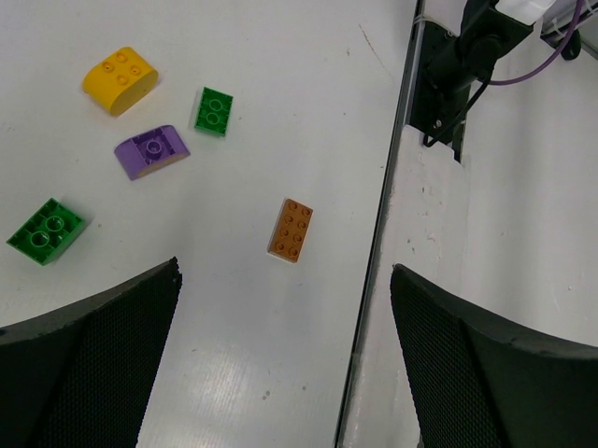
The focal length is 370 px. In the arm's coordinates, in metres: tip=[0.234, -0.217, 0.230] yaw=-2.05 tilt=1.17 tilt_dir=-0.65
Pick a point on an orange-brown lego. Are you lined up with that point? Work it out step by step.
Orange-brown lego: pixel (290, 233)
Spot straight below the gripper: (205, 299)
Gap right in the picture ≈ 0.083 m
Gap up in the picture ≈ 0.072 m
Picture right, in the arm's axes = (cos(yaw), sin(yaw)) = (cos(-2.05), sin(-2.05)) = (-0.461, -0.887)
Picture up, in the arm's axes = (-sin(yaw), cos(yaw)) = (0.887, -0.461)
Move = gap right * picture right + gap up * picture up = 0.083 * (-0.461, -0.887) + 0.072 * (0.887, -0.461) = (0.026, -0.107) m
New position = tip + move = (0.234, -0.217) + (0.026, -0.107) = (0.260, -0.324) m
Length of the move = sqrt(0.026^2 + (-0.107)^2) = 0.110 m
Lined up (within 0.02 m)? 0.110 >= 0.02, so no
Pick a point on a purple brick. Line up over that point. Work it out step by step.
Purple brick: pixel (159, 147)
Spot straight below the gripper: (205, 299)
Gap right in the picture ≈ -0.057 m
Gap up in the picture ≈ 0.140 m
Picture right, in the arm's axes = (cos(yaw), sin(yaw)) = (cos(-2.05), sin(-2.05)) = (-0.461, -0.887)
Picture up, in the arm's axes = (-sin(yaw), cos(yaw)) = (0.887, -0.461)
Move = gap right * picture right + gap up * picture up = -0.057 * (-0.461, -0.887) + 0.140 * (0.887, -0.461) = (0.150, -0.014) m
New position = tip + move = (0.234, -0.217) + (0.150, -0.014) = (0.384, -0.231) m
Length of the move = sqrt(0.150^2 + (-0.014)^2) = 0.151 m
Lined up before moving (within 0.02 m)? 0.151 >= 0.02, so no
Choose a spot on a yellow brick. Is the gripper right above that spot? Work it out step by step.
Yellow brick: pixel (123, 78)
Spot straight below the gripper: (205, 299)
Gap right in the picture ≈ -0.094 m
Gap up in the picture ≈ 0.189 m
Picture right, in the arm's axes = (cos(yaw), sin(yaw)) = (cos(-2.05), sin(-2.05)) = (-0.461, -0.887)
Picture up, in the arm's axes = (-sin(yaw), cos(yaw)) = (0.887, -0.461)
Move = gap right * picture right + gap up * picture up = -0.094 * (-0.461, -0.887) + 0.189 * (0.887, -0.461) = (0.211, -0.004) m
New position = tip + move = (0.234, -0.217) + (0.211, -0.004) = (0.445, -0.221) m
Length of the move = sqrt(0.211^2 + (-0.004)^2) = 0.211 m
Lined up (within 0.02 m)? 0.211 >= 0.02, so no
